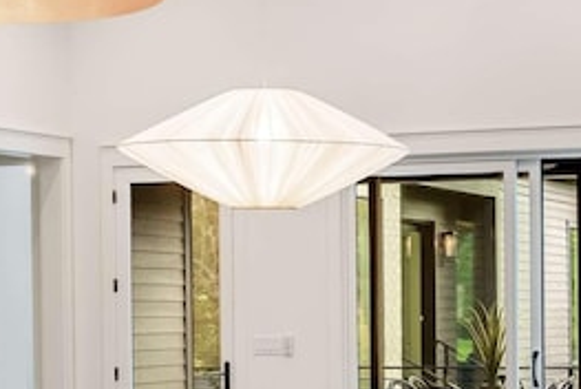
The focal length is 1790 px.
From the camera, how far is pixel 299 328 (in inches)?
444

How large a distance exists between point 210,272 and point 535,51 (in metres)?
2.59

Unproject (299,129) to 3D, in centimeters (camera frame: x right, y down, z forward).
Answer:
(3, -22, 597)

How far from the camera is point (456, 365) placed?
1104 cm

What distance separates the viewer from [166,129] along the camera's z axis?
6.02 metres

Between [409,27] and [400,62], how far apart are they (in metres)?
0.22

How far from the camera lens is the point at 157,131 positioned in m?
6.01

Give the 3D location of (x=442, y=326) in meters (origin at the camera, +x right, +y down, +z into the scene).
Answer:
(0.95, 0.82, 11.08)

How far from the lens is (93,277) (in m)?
11.8

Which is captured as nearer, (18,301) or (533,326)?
(533,326)

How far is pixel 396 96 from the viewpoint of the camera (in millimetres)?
10971

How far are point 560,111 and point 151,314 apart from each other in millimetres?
3018

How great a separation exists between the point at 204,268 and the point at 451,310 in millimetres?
1693

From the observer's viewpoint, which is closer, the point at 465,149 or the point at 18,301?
the point at 465,149

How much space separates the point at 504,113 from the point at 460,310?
127 centimetres

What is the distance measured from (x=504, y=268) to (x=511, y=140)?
0.80m

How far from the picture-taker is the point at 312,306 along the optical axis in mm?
11260

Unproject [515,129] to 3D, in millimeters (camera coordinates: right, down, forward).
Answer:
(1348, -393, 10685)

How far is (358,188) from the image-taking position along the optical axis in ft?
36.8

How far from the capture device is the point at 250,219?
11461 millimetres
